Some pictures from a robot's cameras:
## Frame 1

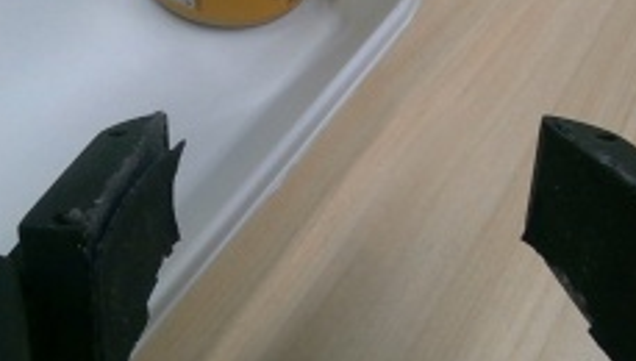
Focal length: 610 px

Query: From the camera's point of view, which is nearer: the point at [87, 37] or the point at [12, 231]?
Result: The point at [12, 231]
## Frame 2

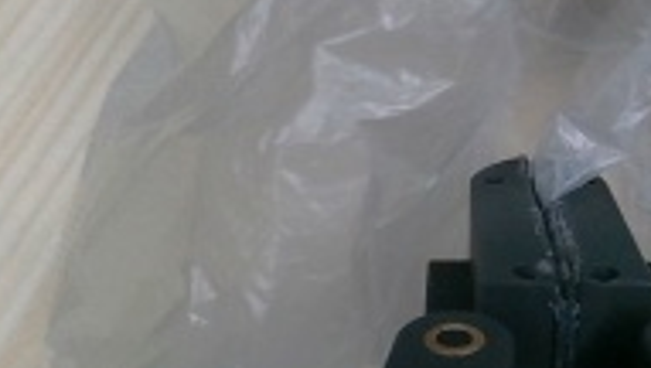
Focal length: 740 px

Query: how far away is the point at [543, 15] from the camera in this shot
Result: 14.4 cm
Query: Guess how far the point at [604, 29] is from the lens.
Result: 13.1 cm
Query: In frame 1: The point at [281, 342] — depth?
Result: 15.1 cm
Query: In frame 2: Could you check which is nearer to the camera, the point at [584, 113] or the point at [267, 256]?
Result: The point at [584, 113]
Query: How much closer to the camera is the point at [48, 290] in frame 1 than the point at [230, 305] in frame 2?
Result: 9.9 cm
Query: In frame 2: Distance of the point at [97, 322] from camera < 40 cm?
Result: Yep
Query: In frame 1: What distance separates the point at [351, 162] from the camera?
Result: 17.5 cm
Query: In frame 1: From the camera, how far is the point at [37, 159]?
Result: 16.5 cm
